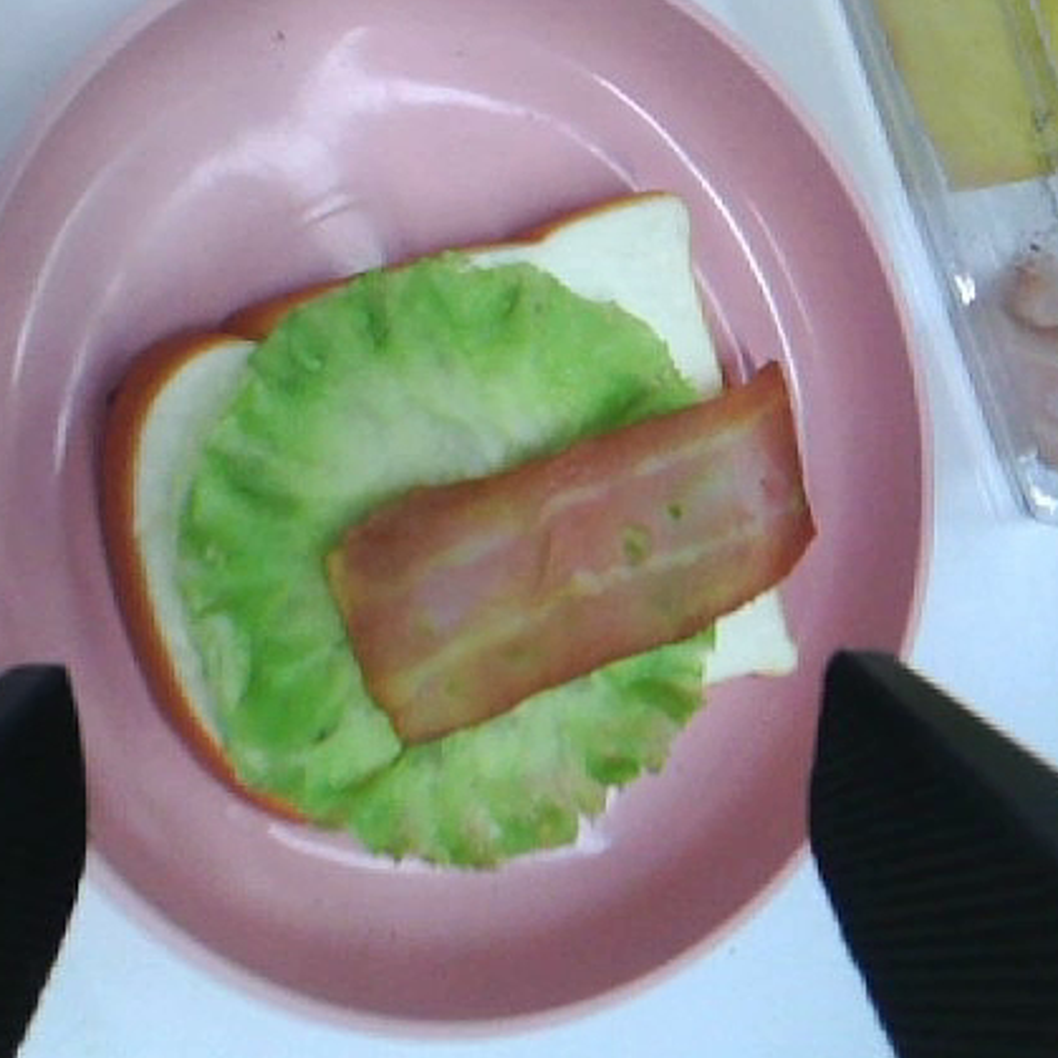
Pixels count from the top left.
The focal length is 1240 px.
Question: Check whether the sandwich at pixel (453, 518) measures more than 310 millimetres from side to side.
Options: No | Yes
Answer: No

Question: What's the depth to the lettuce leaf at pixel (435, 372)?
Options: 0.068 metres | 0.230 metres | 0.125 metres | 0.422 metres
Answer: 0.230 metres

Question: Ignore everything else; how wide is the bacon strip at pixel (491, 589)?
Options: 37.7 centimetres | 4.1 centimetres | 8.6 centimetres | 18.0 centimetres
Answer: 4.1 centimetres

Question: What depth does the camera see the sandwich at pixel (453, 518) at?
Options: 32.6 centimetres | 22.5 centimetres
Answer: 22.5 centimetres

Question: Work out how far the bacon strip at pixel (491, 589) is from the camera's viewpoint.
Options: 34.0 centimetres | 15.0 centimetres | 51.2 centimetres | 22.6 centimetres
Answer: 22.6 centimetres

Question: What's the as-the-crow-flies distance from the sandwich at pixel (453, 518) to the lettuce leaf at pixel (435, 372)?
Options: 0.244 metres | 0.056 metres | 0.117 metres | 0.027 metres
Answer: 0.027 metres

